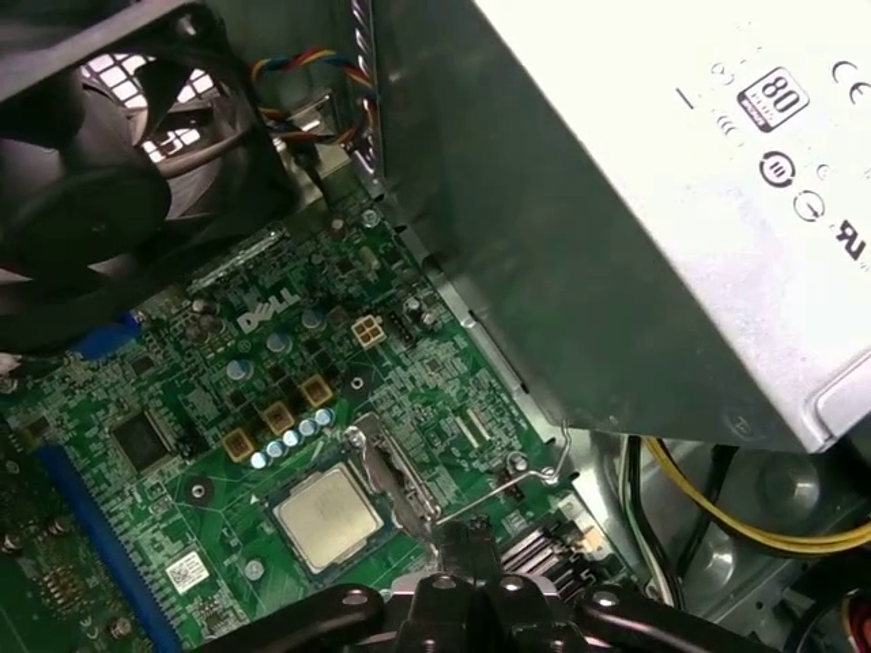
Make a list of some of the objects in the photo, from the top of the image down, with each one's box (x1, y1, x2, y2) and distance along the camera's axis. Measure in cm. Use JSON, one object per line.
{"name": "black cooling fan", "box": [0, 0, 298, 352], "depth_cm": 12.3}
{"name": "silver power supply unit", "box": [374, 0, 871, 452], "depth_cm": 9.0}
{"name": "multicolored fan wire", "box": [250, 48, 377, 146], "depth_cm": 18.5}
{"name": "green computer motherboard", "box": [0, 190, 558, 653], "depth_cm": 21.1}
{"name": "blue expansion slot", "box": [71, 312, 142, 361], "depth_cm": 21.0}
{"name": "yellow cable", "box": [645, 438, 871, 555], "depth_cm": 16.3}
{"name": "blue expansion slot", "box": [35, 445, 182, 653], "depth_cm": 20.3}

